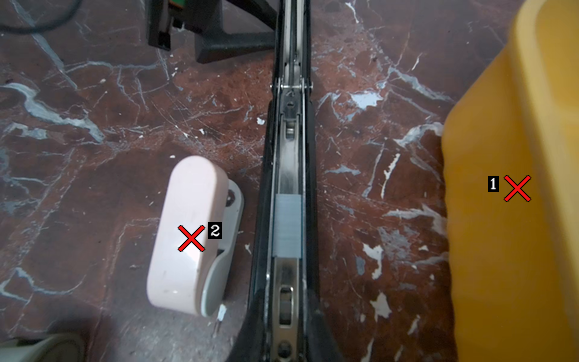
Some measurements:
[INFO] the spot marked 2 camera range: 9 centimeters.
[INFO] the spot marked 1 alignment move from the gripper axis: Right by 8 centimeters; up by 5 centimeters.
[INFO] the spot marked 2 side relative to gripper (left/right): Left.
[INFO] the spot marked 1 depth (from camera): 7 centimeters.
